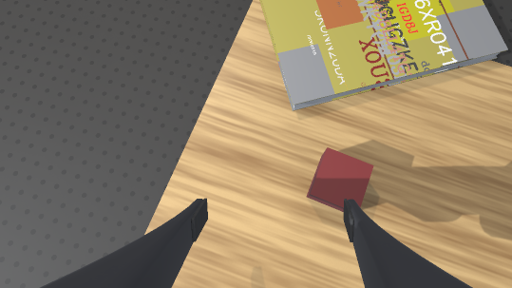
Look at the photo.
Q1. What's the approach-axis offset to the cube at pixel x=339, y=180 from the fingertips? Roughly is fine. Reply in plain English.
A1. In the gripper's forward direction, the gap from the tips to the cube at pixel x=339, y=180 measures 44 mm.

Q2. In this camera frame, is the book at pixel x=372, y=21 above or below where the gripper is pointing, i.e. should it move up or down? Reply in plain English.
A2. To be aimed dead at the book at pixel x=372, y=21, I should move in my camera view up.

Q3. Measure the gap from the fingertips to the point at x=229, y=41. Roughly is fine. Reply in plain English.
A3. Straight-line range from the fingertips to the point at x=229, y=41: 162 mm.

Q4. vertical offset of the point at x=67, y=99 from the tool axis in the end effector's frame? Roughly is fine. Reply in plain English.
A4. In the gripper's frame, the point at x=67, y=99 sits relative to its pointing line, up or down, at 44 mm up.

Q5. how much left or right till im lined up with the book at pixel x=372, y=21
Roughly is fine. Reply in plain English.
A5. Seen from the wrist camera, the book at pixel x=372, y=21 is offset from the fingertips by 74 mm to the right.

